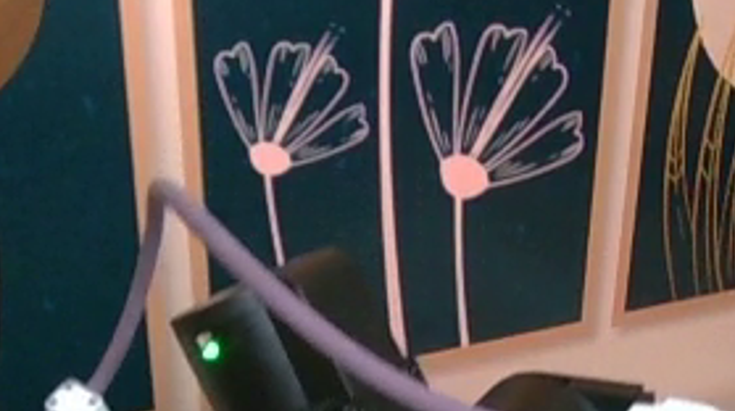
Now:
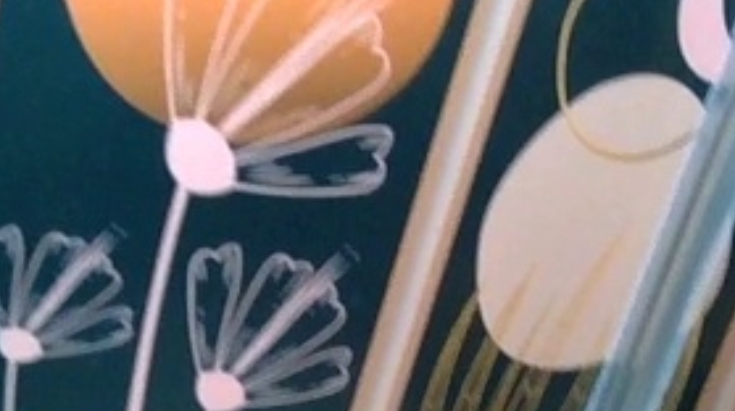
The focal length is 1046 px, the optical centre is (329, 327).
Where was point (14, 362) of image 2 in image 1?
[269, 176]
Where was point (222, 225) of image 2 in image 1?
[432, 4]
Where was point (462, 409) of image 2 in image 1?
[706, 158]
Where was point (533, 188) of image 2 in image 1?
out of view
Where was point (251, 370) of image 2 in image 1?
[489, 149]
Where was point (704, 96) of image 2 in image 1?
out of view
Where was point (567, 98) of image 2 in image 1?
out of view
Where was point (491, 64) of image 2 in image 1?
out of view
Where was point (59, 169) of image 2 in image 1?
out of view
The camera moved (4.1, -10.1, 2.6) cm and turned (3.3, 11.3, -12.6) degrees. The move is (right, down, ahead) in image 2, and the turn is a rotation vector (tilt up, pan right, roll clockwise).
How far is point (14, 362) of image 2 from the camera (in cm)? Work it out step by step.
In image 1: (269, 176)
Lens distortion: small
Without the rotation = (269, 176) rotated by (-3.3, -11.3, 12.6) degrees = (89, 201)
Shift in y = 201 - 362 = -161 px
Pixels from centre = 201 - 327 = -126 px
Depth = (focal length * move down - pixels from centre * move ahead) / shift = (1046 * (-10.1) - (-126) * 2.6) / (-161) = (-10564.6 - (-327.6)) / (-161) = -10237 / (-161) = 63.6 cm
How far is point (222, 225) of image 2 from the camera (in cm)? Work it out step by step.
In image 1: (432, 4)
Lens distortion: small
Without the rotation = (432, 4) rotated by (-3.3, -11.3, 12.6) degrees = (287, 77)
Shift in y = 77 - 225 = -148 px
Pixels from centre = 77 - 327 = -250 px
Depth = (focal length * move down - pixels from centre * move ahead) / shift = (1046 * (-10.1) - (-250) * 2.6) / (-148) = (-10564.6 - (-650)) / (-148) = -9914.6 / (-148) = 67.0 cm
